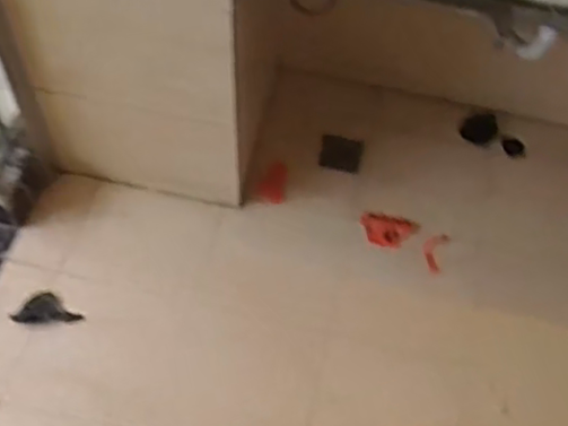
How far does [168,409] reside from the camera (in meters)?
1.434

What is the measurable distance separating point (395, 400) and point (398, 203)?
0.581 metres

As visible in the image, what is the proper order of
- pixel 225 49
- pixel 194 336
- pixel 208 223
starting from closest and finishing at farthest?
pixel 225 49
pixel 194 336
pixel 208 223

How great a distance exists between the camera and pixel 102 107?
1614 millimetres

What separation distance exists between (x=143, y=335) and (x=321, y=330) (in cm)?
37.2

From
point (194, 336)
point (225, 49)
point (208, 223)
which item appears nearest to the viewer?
point (225, 49)

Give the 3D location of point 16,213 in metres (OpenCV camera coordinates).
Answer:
(-0.578, 0.001, 1.665)

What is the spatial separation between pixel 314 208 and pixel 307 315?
30.8 centimetres

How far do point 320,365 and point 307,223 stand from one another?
36.8cm

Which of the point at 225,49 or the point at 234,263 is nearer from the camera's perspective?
the point at 225,49

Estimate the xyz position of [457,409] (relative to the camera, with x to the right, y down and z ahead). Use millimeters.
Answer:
(355, 401, 1519)

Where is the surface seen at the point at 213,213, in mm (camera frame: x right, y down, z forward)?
(-159, 0, 1736)

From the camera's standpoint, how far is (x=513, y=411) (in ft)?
4.963

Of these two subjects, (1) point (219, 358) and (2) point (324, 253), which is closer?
(1) point (219, 358)

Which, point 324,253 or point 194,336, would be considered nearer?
point 194,336

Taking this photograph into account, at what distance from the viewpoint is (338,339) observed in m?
1.602

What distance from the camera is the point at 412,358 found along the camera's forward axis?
157.2 cm

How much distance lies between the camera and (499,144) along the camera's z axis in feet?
6.955

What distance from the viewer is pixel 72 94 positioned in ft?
5.269

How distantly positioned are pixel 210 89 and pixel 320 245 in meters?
0.461

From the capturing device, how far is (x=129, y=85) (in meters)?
1.556

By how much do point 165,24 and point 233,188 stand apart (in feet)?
1.383

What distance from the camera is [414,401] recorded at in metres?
1.533
